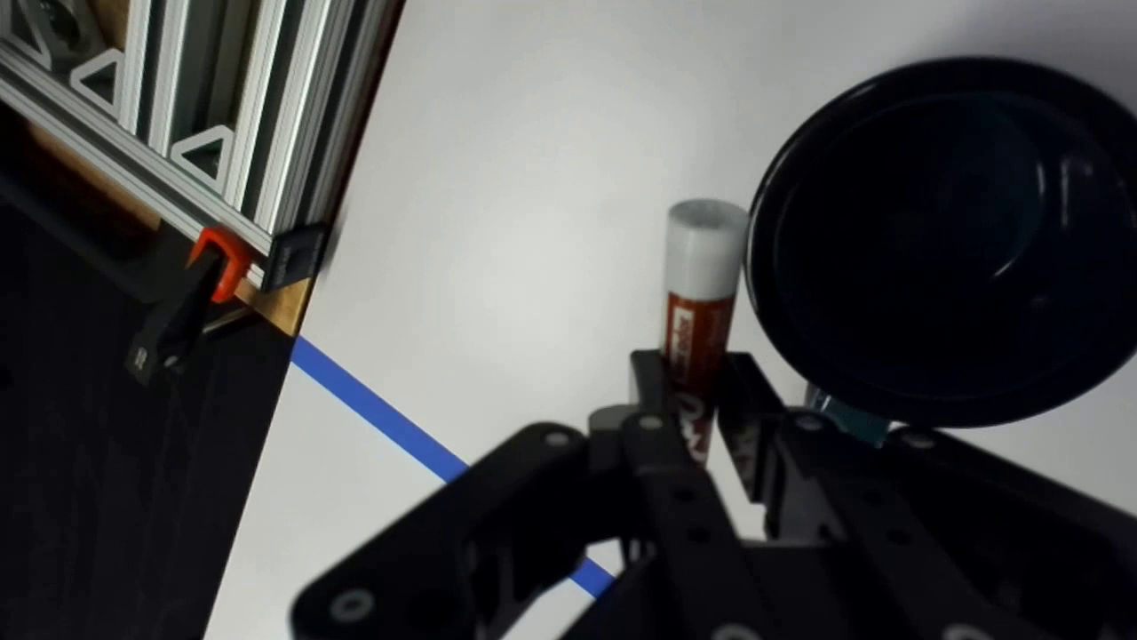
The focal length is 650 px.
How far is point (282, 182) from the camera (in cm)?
32.5
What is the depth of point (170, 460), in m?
1.897
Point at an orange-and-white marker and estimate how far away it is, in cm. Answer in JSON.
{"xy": [708, 223], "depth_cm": 14.8}
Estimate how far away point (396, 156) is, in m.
0.340
